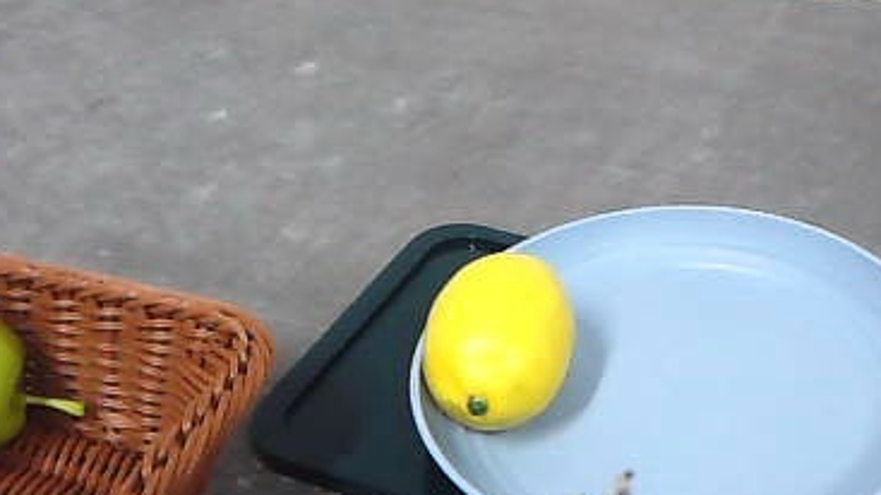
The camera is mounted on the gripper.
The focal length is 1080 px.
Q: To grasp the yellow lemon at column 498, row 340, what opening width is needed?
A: 5.5 centimetres wide.
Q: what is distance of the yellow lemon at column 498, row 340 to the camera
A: Close to 37.6 centimetres.
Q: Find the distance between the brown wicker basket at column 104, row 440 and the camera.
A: The depth is 40.5 centimetres.
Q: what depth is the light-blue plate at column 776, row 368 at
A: The camera is 42.4 centimetres from the light-blue plate at column 776, row 368.
